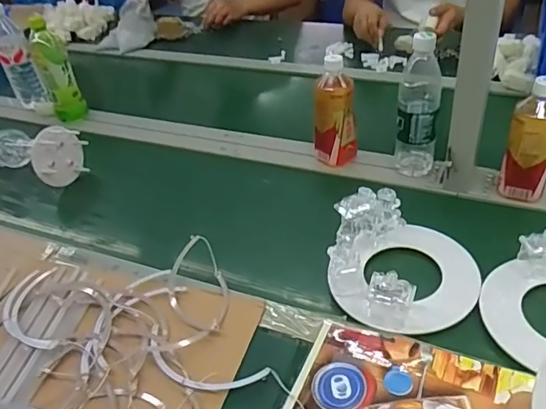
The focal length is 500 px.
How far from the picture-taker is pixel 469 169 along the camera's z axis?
0.748 metres

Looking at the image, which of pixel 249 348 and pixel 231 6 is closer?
pixel 249 348

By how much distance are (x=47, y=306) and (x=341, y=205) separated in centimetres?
40.7

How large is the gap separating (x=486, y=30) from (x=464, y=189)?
238 mm

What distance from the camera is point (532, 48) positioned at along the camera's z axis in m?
1.035

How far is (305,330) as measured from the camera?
23.62 inches

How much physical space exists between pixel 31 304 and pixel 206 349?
25.6cm

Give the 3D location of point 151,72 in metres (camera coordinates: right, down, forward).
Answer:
(-0.381, -0.415, 1.596)

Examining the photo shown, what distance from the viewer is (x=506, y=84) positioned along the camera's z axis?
1.042m

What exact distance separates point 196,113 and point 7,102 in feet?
2.255

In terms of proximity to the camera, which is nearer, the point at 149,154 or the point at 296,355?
the point at 296,355

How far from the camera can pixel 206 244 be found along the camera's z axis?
71.8 centimetres

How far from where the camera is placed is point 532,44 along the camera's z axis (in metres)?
1.046

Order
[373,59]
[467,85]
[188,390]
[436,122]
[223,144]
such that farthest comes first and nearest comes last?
[373,59] > [223,144] > [436,122] > [467,85] > [188,390]

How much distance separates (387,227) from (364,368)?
20.9 cm

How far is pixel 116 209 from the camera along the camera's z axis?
92.7 cm

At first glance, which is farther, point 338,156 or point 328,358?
point 338,156

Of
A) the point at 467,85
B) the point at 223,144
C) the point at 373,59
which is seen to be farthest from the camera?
the point at 373,59

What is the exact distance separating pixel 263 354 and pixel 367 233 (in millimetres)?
213

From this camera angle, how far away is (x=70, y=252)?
764 mm

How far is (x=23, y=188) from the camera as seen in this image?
40.38 inches

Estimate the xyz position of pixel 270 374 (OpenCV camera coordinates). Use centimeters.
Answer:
(-0.2, 19.0, 55.2)

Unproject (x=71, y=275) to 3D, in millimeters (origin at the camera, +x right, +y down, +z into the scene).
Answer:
(-277, 99, 700)
